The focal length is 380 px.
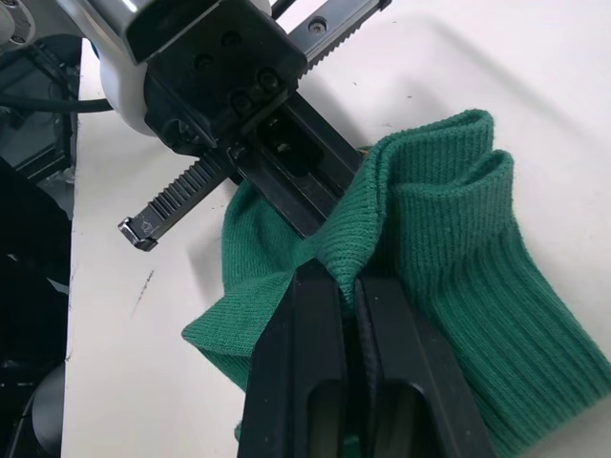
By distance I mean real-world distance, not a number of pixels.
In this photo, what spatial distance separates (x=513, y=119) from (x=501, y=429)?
12.9 cm

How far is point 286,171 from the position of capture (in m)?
0.123

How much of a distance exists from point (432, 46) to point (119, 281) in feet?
0.664

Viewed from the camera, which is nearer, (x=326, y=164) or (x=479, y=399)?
(x=479, y=399)

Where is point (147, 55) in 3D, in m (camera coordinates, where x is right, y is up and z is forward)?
(-0.040, 0.043, 0.094)

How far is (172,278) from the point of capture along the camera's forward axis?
7.04 inches

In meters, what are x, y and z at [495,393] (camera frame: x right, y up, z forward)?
(0.040, -0.035, 0.078)

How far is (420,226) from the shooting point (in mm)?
79

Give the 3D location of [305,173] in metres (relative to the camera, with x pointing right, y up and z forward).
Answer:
(0.000, 0.018, 0.124)

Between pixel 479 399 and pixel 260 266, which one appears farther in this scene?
pixel 260 266

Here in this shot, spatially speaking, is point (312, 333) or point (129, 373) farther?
point (129, 373)

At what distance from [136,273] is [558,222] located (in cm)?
18.7

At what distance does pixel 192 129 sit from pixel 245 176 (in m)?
0.023

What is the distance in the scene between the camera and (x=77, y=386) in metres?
0.169

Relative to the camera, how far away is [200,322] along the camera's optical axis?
0.113 m

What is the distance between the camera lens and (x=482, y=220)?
0.270 feet

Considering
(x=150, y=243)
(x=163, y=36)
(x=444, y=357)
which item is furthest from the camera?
(x=150, y=243)

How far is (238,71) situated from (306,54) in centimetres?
2.4

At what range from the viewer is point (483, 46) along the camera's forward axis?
183 mm

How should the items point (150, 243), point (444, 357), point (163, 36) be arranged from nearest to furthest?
1. point (444, 357)
2. point (163, 36)
3. point (150, 243)

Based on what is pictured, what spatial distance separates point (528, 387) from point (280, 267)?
8.6 cm

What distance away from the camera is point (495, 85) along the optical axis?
0.170m

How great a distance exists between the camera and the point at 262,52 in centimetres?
11.1
